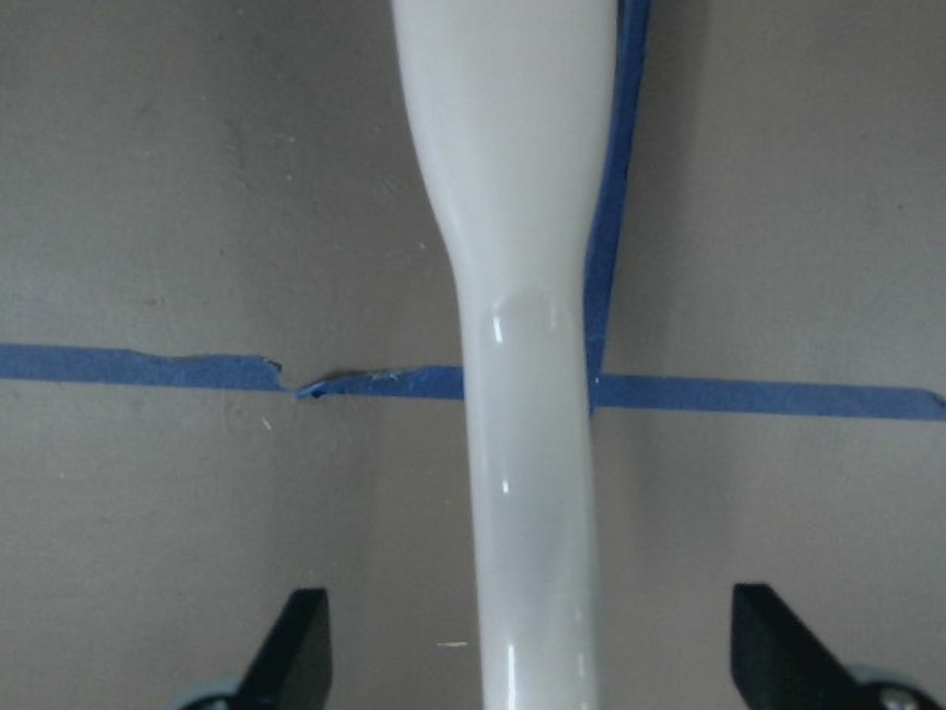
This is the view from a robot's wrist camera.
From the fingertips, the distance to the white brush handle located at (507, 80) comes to 115 millimetres.
